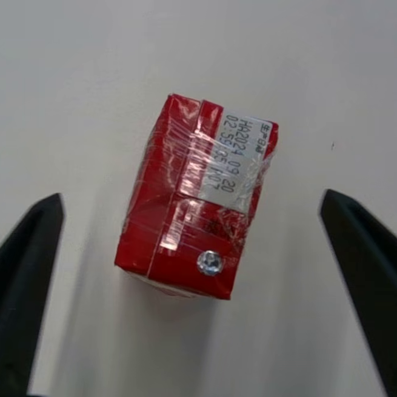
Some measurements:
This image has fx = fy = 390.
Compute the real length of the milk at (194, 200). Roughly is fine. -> around 5 cm
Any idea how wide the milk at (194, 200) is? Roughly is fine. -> around 3 cm
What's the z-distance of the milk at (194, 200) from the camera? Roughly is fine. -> around 10 cm
